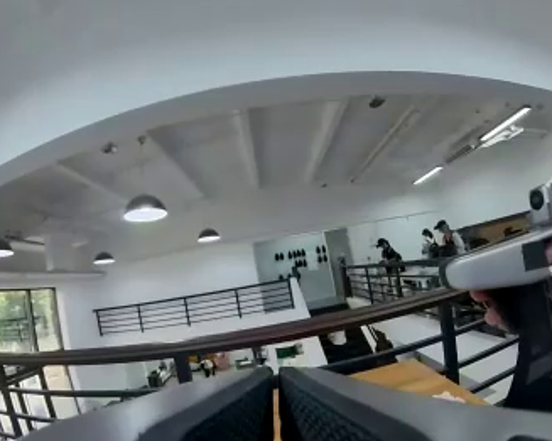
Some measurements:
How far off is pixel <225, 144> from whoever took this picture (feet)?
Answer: 15.6 feet
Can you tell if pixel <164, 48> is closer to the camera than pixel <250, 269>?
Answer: yes
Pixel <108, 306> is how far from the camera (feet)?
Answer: 22.2 feet
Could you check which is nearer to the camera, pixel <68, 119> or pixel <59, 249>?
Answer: pixel <68, 119>
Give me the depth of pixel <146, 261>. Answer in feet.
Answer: 23.0 feet
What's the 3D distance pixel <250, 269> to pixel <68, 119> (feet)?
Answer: 20.6 feet
